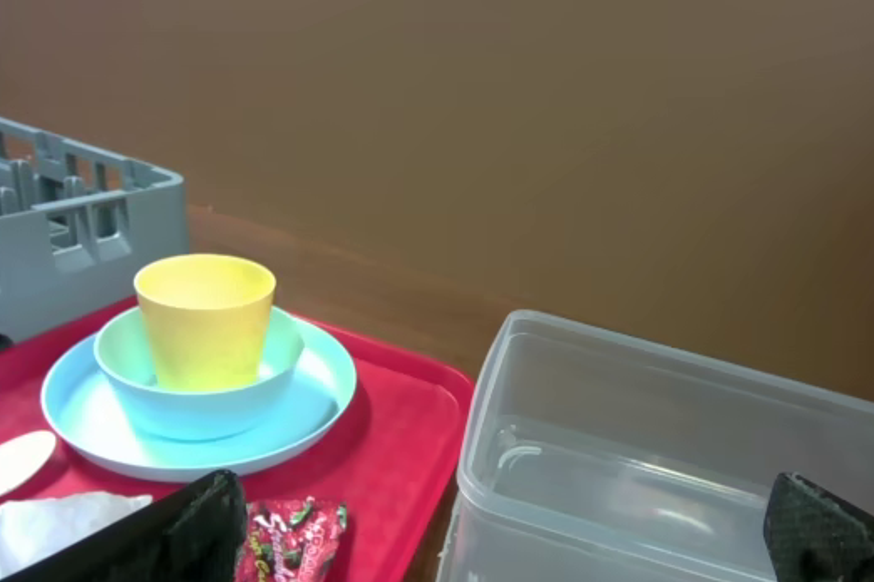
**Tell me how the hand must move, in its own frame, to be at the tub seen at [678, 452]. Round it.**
12 centimetres to the right, 19 centimetres down, 24 centimetres forward

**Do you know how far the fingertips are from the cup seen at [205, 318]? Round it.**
about 27 centimetres

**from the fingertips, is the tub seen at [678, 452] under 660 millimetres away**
yes

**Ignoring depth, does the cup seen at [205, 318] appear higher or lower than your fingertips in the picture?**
higher

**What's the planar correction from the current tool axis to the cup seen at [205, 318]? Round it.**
17 centimetres to the left, 6 centimetres down

